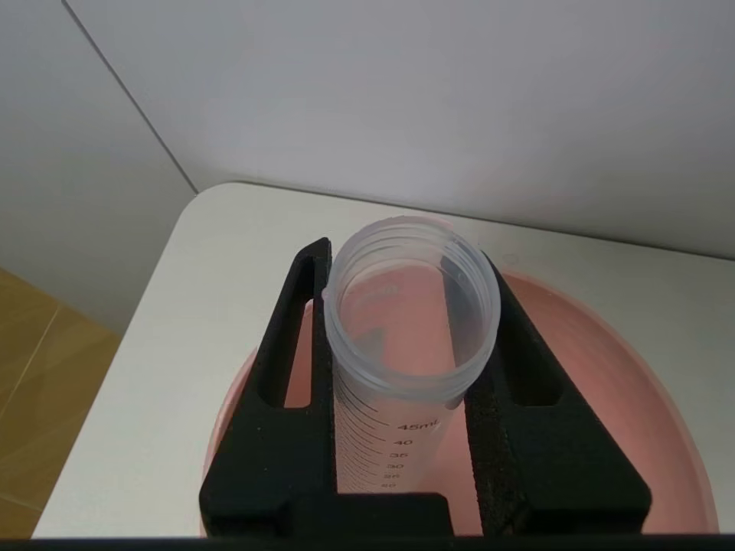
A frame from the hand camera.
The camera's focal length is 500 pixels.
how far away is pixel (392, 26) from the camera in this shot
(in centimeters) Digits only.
17.5
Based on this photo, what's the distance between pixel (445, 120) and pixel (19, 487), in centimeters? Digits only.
117.6
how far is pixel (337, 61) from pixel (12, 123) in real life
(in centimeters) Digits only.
23.1
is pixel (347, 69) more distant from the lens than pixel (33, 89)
no
